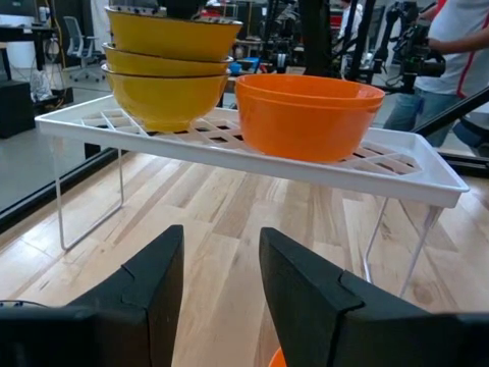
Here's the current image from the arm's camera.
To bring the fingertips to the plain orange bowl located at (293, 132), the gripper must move 6.0 cm to the right, 1.0 cm up and 14.6 cm forward.
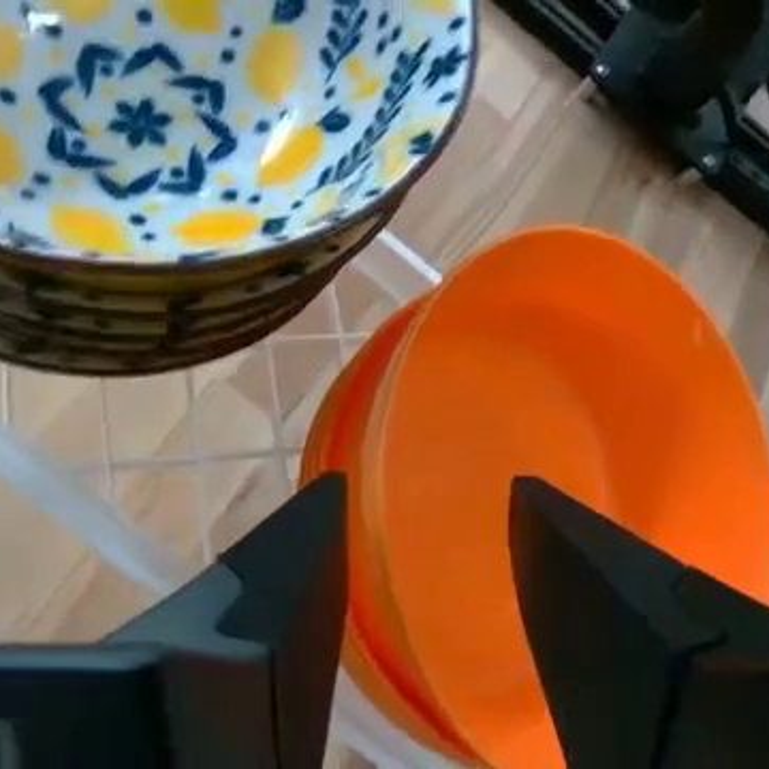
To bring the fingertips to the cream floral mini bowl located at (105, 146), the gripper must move 6.9 cm to the left, 5.4 cm up and 5.9 cm forward.
